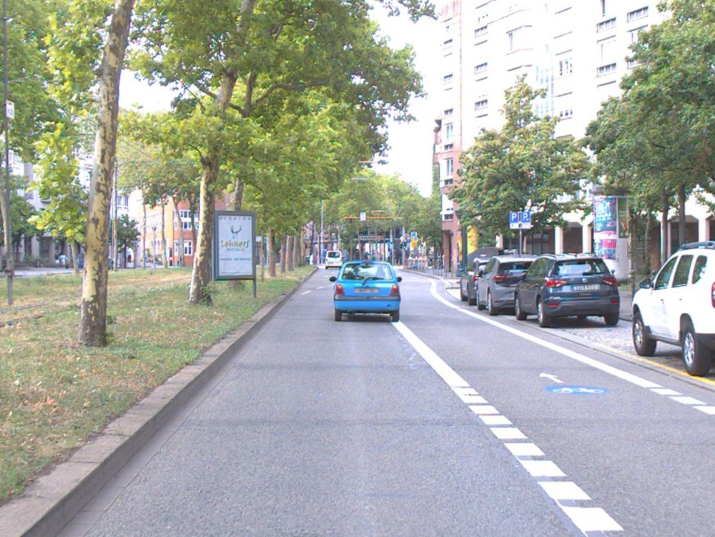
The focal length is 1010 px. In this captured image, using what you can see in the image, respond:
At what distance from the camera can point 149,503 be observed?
20.6ft

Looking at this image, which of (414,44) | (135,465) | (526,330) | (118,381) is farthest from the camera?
(414,44)

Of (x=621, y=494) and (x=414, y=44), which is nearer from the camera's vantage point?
(x=621, y=494)

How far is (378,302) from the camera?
75.5 ft

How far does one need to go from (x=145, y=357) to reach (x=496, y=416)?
192 inches

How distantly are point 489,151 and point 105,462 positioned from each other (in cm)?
4251

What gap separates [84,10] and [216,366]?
15.8 feet

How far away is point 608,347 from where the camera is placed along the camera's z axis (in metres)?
17.0

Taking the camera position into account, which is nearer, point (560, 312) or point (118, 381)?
point (118, 381)

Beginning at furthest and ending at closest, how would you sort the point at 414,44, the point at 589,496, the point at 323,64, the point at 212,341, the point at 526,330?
the point at 323,64, the point at 414,44, the point at 526,330, the point at 212,341, the point at 589,496

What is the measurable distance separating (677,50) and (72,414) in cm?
1832

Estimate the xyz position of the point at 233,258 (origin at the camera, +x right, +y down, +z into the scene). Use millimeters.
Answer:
(-3698, -283, 30164)

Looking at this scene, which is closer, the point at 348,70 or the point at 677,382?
the point at 677,382

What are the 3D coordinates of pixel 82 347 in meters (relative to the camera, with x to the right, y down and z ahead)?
(-3.61, 0.99, 13.27)

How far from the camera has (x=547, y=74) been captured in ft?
231

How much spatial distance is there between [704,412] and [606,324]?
12.4m

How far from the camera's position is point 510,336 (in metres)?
19.8

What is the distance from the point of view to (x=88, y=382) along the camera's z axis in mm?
10123

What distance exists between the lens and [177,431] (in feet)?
28.8

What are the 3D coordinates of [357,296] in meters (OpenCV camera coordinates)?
(-0.01, 0.61, 23.01)

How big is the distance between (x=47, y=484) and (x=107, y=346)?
7784 mm

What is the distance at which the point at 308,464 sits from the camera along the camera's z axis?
7.40 meters

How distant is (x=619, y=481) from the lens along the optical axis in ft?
22.9
